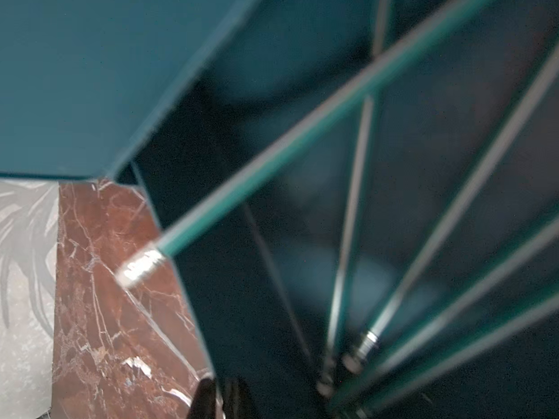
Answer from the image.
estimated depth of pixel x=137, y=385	0.321 metres
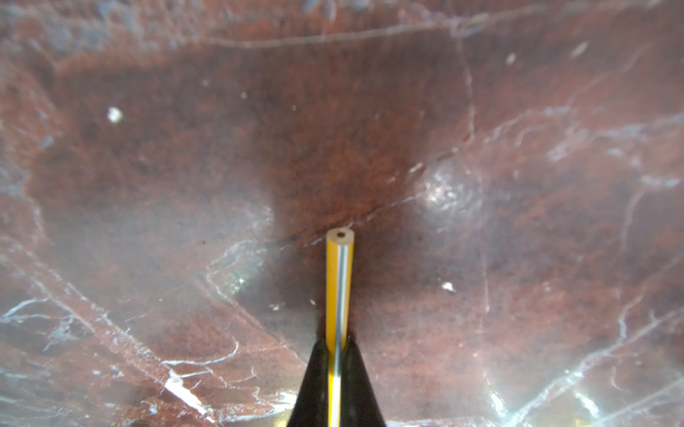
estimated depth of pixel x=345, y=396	0.069 metres
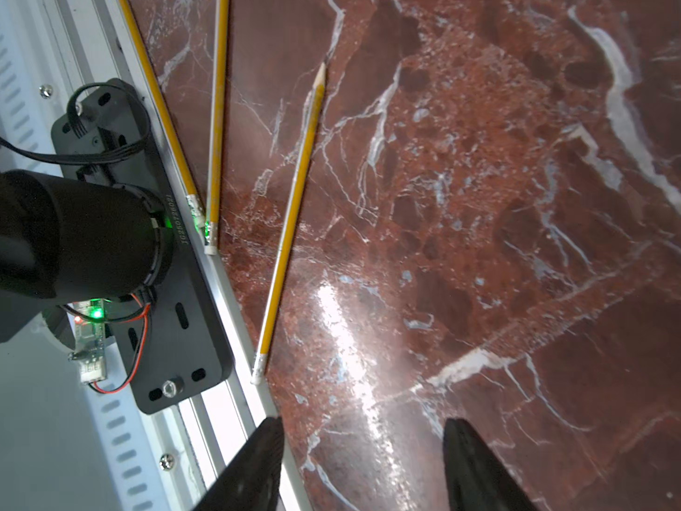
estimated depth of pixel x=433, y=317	0.168 metres
